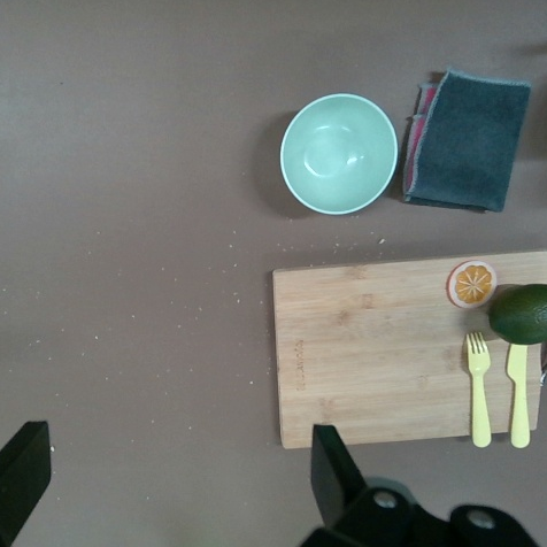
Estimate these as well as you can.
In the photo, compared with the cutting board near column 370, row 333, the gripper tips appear lower.
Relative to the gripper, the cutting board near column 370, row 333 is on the right.
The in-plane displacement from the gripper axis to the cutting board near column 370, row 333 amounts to 20.3 cm right and 5.7 cm down.
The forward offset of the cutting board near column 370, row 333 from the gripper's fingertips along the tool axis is 36.6 cm.
